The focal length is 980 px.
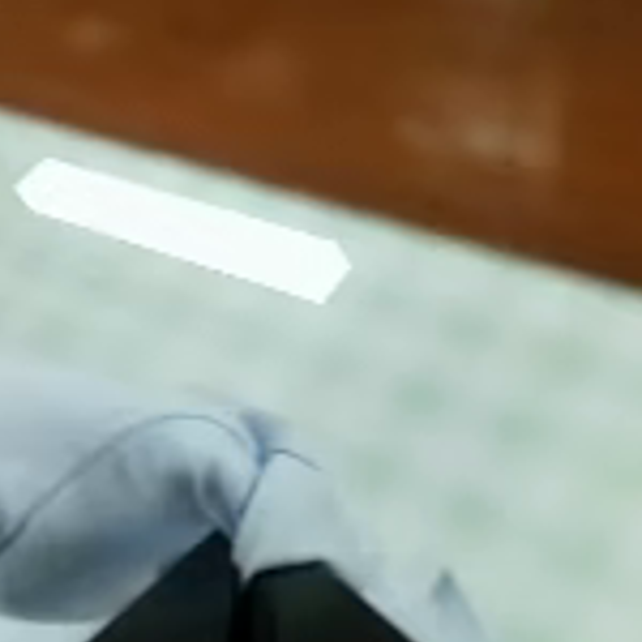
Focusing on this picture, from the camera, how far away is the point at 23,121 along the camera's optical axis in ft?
3.241

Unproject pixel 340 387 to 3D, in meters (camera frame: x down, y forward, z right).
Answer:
(0.051, 0.754, 0.015)

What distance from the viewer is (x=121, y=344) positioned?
31.22 inches

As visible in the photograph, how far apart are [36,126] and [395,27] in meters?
0.383

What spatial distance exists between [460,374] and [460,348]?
0.024 m

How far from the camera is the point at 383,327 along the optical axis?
30.94 inches

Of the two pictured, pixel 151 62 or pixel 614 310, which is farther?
pixel 151 62

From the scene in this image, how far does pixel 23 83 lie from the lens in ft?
3.421

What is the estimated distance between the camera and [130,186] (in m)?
0.908

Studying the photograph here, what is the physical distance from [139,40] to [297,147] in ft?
0.875

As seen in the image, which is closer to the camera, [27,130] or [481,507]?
[481,507]

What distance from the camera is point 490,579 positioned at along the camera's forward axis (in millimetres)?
649

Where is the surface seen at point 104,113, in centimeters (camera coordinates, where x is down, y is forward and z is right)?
(-21.2, 99.3, -22.0)

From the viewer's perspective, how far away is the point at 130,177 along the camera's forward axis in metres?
0.915

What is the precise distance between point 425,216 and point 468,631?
1.214 ft

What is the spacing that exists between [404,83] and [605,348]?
36.0 cm

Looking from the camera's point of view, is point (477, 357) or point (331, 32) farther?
point (331, 32)

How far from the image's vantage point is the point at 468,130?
0.924 m

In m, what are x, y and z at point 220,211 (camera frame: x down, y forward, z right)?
(-0.098, 0.876, -0.090)

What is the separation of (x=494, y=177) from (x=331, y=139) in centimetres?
15.8

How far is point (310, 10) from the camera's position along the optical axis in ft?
3.508
